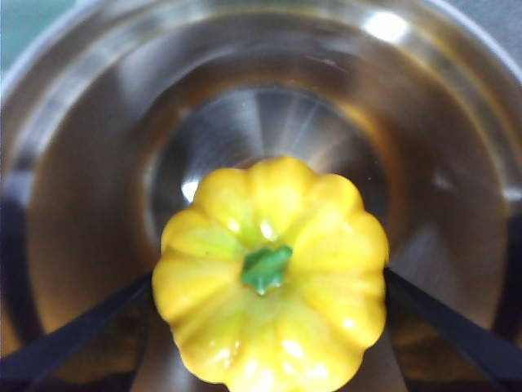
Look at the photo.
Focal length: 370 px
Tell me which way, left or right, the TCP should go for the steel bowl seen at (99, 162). Left.
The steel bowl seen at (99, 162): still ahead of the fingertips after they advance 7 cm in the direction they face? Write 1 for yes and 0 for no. 0
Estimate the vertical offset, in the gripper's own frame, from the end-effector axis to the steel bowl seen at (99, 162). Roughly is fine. Up: 3 cm.
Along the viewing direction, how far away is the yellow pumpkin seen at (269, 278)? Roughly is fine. 10 cm.
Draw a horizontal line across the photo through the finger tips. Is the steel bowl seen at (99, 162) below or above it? Above.
